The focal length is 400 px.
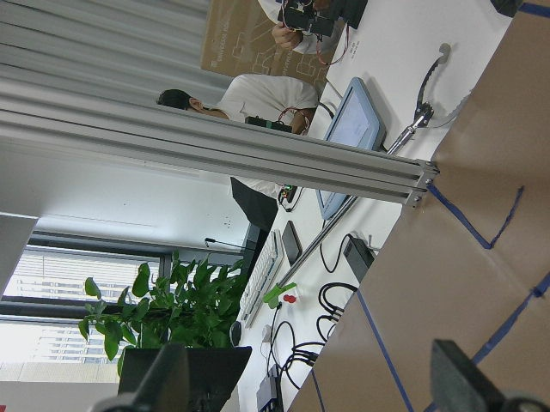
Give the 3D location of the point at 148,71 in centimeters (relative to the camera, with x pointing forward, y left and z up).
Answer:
(316.9, 101.9, 106.7)

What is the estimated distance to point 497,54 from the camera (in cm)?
49.0

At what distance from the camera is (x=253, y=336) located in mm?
1475

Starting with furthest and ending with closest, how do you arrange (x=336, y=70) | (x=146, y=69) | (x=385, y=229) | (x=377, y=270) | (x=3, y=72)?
(x=146, y=69), (x=336, y=70), (x=385, y=229), (x=377, y=270), (x=3, y=72)

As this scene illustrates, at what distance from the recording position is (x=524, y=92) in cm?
44.6

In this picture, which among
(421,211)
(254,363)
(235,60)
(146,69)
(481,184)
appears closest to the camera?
(481,184)

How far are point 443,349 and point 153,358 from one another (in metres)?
0.966

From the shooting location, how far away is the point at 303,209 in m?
1.198

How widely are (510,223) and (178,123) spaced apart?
0.386 meters

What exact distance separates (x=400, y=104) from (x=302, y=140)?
39.0 centimetres

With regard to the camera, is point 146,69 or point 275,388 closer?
point 275,388

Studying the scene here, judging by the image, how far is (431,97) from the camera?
2.346 ft

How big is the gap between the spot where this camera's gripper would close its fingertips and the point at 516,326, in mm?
357

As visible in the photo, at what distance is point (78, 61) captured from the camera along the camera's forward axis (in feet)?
10.022

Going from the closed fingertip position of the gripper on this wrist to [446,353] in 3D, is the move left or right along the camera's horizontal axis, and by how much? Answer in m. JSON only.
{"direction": "right", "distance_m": 0.044}

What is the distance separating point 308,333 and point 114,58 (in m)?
2.845

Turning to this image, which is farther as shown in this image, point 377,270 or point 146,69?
point 146,69

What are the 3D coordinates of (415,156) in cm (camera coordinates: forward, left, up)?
(73.8, -25.6, 9.1)

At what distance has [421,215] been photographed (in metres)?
0.581

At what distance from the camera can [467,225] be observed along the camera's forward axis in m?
0.498

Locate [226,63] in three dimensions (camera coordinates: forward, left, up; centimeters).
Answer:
(278.0, 35.0, 99.6)

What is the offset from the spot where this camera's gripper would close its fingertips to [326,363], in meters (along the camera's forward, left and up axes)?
(0.626, -0.087, -0.253)

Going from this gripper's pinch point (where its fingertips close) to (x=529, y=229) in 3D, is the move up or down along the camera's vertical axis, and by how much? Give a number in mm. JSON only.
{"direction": "up", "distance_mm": 33}

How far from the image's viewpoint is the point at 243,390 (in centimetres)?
150.4

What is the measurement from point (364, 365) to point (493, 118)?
42.9 cm

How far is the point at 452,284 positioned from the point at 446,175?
5.74 inches

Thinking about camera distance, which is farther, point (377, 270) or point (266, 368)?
point (266, 368)
